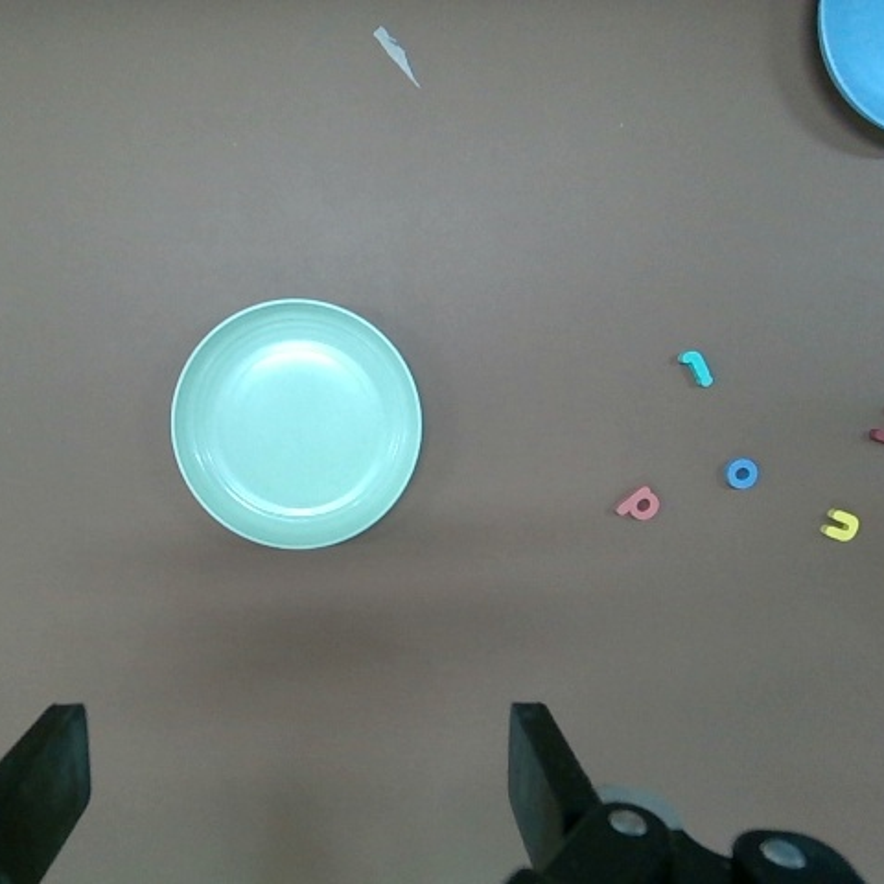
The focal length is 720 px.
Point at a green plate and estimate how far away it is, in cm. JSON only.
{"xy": [297, 413], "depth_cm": 58.2}
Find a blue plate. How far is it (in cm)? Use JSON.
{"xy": [875, 41], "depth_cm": 54.1}
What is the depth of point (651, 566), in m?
0.597
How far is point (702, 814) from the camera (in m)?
0.622
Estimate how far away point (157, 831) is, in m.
0.630
